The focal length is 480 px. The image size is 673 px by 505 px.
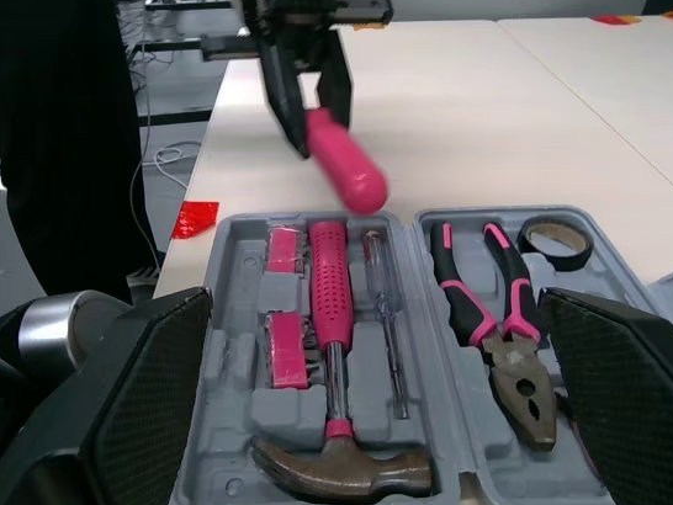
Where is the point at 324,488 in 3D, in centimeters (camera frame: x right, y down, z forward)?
(-0.5, 9.3, 18.6)

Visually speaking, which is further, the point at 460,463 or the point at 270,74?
the point at 270,74

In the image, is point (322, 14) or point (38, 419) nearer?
point (38, 419)

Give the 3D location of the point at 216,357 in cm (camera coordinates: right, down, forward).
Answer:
(-6.0, 5.3, 23.8)

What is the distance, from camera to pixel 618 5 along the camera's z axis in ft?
2.609

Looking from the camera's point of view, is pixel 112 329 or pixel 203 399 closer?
pixel 112 329

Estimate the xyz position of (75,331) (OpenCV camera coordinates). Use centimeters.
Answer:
(-19.9, 6.1, 36.1)

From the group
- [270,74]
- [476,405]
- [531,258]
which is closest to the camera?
[476,405]

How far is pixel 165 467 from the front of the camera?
2.87 inches

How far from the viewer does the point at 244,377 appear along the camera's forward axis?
0.751 feet

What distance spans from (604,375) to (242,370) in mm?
182

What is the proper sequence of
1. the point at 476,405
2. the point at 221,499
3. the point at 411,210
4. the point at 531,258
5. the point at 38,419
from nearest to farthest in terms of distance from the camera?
the point at 38,419 → the point at 221,499 → the point at 476,405 → the point at 531,258 → the point at 411,210

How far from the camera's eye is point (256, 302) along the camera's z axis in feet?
0.887

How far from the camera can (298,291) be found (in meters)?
0.273

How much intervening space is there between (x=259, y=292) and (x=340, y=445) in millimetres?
102

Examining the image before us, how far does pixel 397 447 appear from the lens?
0.206 metres

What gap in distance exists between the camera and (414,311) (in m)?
0.257

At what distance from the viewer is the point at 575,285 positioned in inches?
11.07

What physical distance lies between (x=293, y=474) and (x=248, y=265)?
14.1 cm

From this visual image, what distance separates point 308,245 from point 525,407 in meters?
0.162

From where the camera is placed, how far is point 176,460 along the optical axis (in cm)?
7.8

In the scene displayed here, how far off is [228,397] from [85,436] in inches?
7.03

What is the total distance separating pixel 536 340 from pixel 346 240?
131 mm
